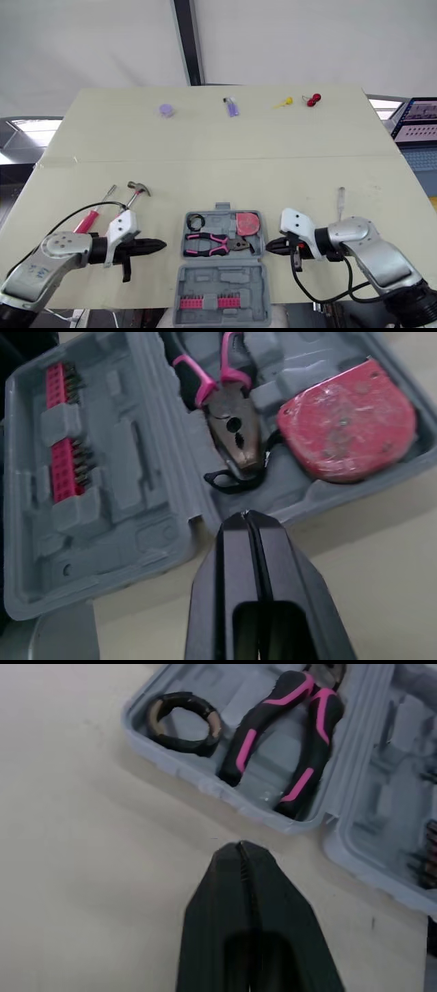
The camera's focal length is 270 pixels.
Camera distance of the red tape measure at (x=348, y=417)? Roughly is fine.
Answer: Around 12 centimeters
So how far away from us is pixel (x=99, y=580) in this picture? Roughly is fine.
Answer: Around 14 centimeters
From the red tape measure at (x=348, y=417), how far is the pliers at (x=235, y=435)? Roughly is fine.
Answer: Around 6 centimeters
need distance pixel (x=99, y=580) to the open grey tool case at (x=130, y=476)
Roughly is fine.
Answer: Around 6 centimeters
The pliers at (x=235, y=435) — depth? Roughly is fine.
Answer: Around 15 centimeters
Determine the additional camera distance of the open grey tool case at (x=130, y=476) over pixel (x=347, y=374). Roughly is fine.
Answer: Around 3 centimeters
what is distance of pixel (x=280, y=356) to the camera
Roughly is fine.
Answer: Around 16 centimeters
